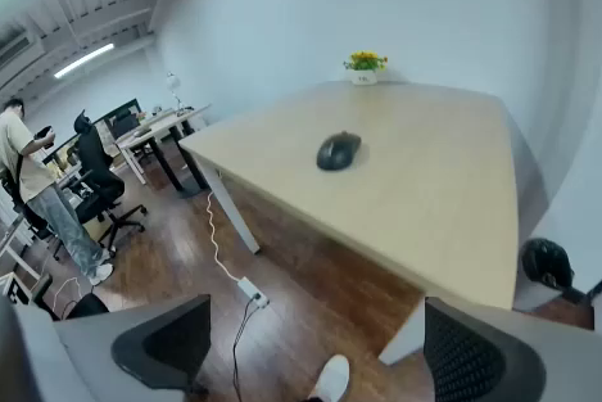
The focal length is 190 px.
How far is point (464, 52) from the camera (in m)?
0.597
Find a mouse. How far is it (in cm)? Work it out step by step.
Pixel: (336, 153)
Endpoints: (323, 144), (351, 158)
Span in pixels = sqrt((351 - 323)^2 + (158 - 144)^2) = 31 px
Real span ≈ 5.0 cm
Distance from the camera = focal length * real span / span in pixels = 190 * 5.0 / 31 = 30.6 cm
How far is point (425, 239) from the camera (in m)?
0.179
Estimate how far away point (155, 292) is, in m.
1.004
